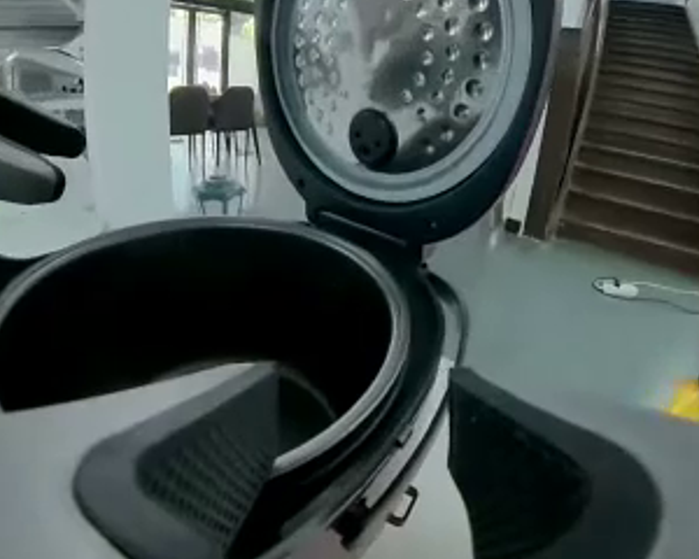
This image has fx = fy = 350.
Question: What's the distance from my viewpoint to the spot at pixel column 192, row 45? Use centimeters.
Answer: 544.4 centimeters.

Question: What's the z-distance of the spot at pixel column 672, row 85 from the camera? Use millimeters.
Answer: 2281 millimeters.

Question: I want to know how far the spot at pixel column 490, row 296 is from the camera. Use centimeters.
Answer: 153.5 centimeters.

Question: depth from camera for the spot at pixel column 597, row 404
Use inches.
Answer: 39.1 inches.

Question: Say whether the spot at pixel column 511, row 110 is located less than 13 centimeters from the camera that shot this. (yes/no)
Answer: No.

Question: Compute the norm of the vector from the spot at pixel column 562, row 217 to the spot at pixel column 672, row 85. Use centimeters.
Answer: 220.8 centimeters.

